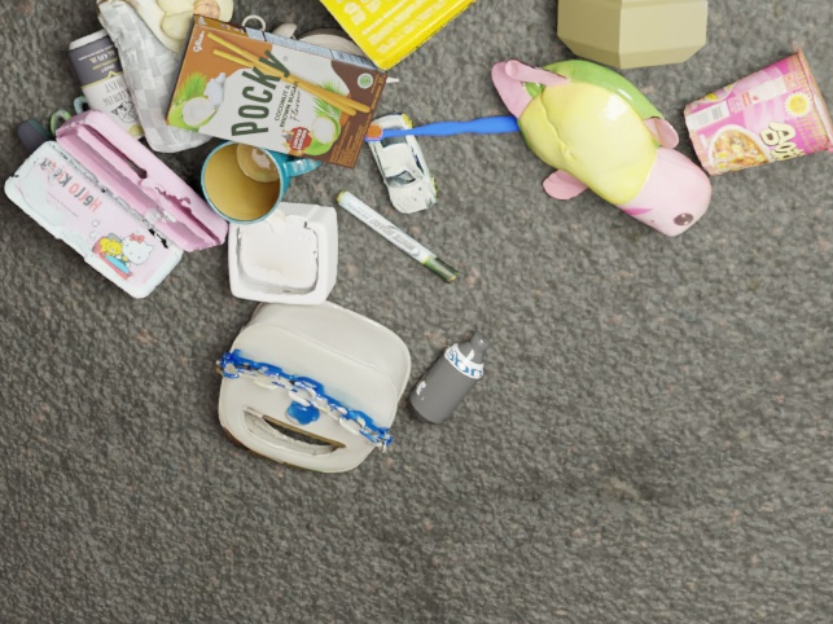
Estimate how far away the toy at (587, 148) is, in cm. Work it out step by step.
Edge pixels: (506, 60), (673, 236)
True span ≈ 22.3 cm
Span in pixels = √((673 - 506)² + (236 - 60)²) = 243 px
Focal length ≈ 1190 px
Depth = focal length × true span / span in pixels = 1190 × 22.3 / 243 = 109.2 cm
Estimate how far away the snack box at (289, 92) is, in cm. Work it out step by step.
Edge pixels: (179, 69), (372, 119)
True span ≈ 18.6 cm
Span in pixels = √((372 - 179)² + (119 - 69)²) = 199 px
Depth = focal length × true span / span in pixels = 1190 × 18.6 / 199 = 111.2 cm
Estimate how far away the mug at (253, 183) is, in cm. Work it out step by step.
Edge pixels: (202, 165), (320, 165)
True span ≈ 11.7 cm
Span in pixels = 320 - 202 = 118 px
Depth = focal length × true span / span in pixels = 1190 × 11.7 / 118 = 118.0 cm
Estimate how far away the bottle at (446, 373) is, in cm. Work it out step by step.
Edge pixels: (482, 338), (417, 418)
True span ≈ 10.5 cm
Span in pixels = √((482 - 417)² + (418 - 338)²) = 103 px
Depth = focal length × true span / span in pixels = 1190 × 10.5 / 103 = 121.3 cm
